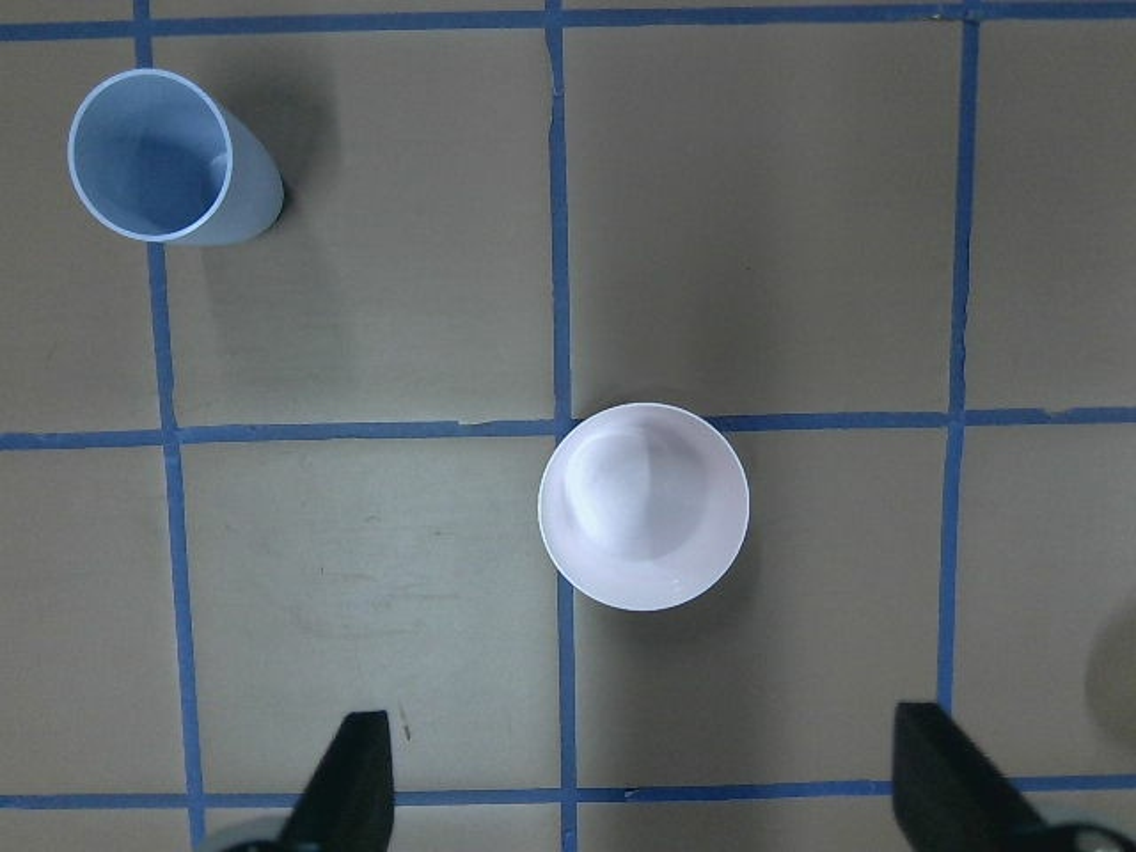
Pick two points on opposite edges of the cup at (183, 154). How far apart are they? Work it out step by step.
True span ≈ 7.9 cm
Edges: (110, 228), (227, 111)
Span in the image = √((227 − 110)² + (228 − 111)²) = 165 px
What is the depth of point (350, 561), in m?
0.513
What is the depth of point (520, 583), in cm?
51.5
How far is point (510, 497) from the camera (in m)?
0.509
